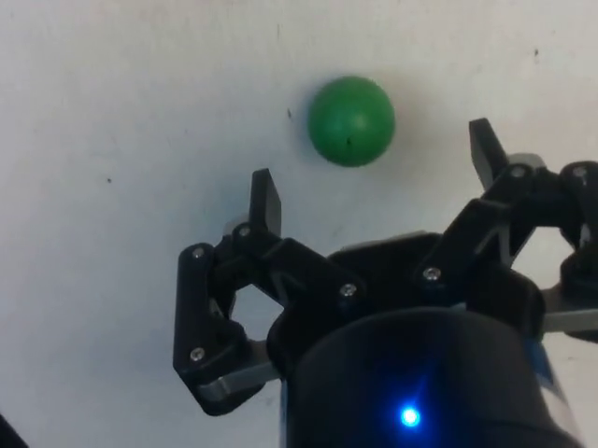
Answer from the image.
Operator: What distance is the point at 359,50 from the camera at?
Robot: 11.3 inches.
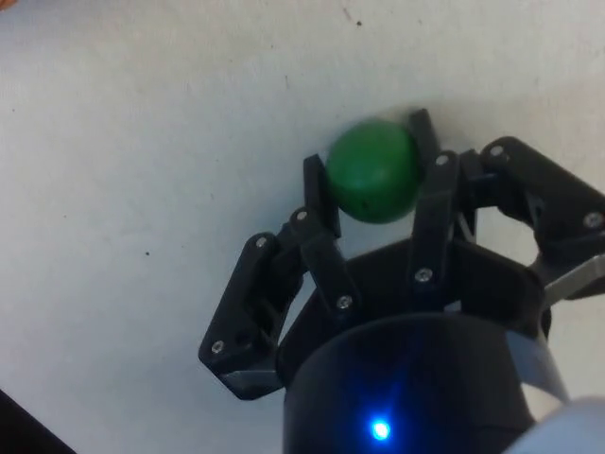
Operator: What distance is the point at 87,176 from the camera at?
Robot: 11.6 inches.
